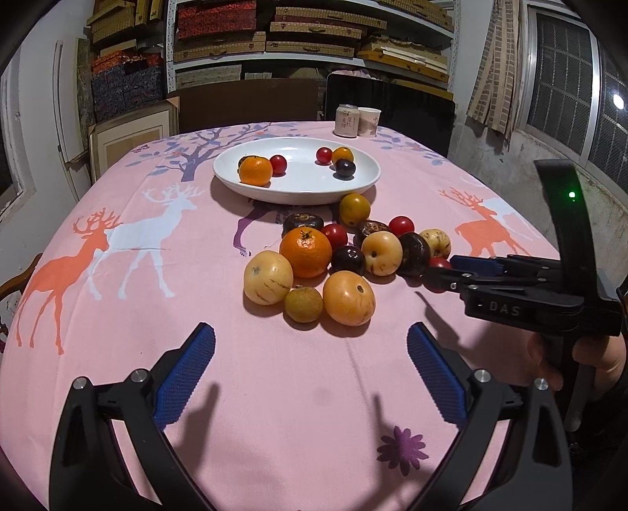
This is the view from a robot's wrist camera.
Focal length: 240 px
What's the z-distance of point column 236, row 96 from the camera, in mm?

Approx. 1110 mm.

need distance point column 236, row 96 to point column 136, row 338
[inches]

Approx. 55.5 in.

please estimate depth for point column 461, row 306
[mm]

Approx. 201 mm.

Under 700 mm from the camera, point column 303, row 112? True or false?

False.

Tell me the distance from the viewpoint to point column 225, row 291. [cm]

Approx. 19.9 cm.

